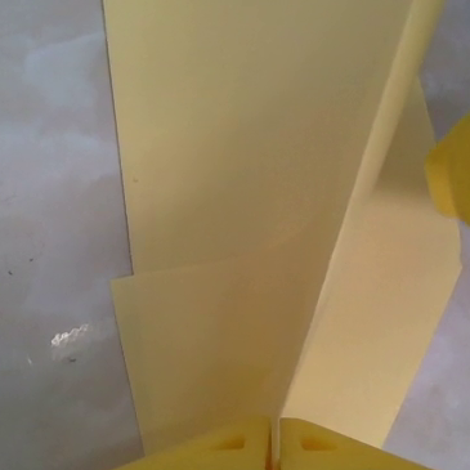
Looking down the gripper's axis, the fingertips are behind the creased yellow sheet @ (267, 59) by 0.068 meters.
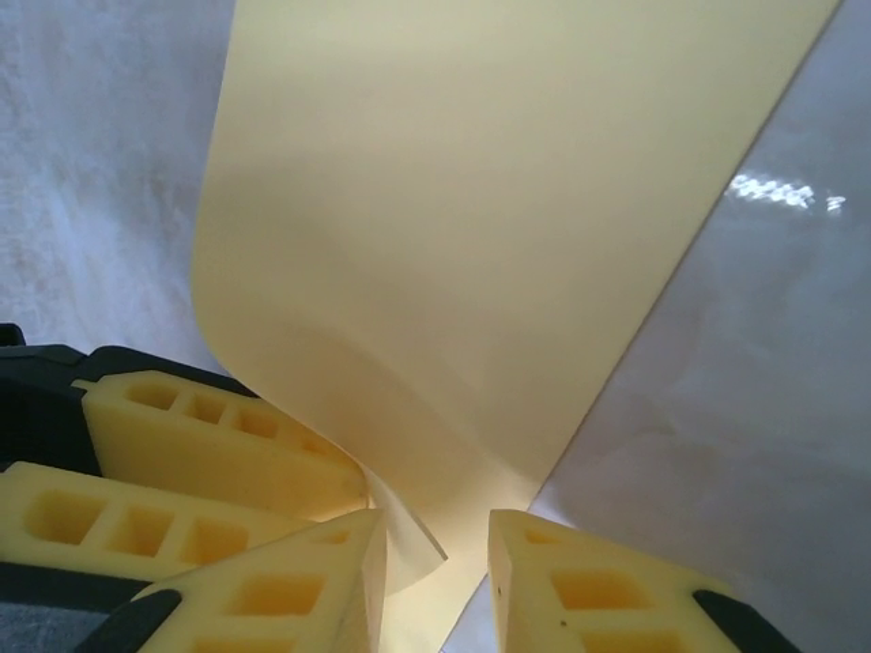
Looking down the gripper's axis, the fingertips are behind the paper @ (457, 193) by 0.028 meters.
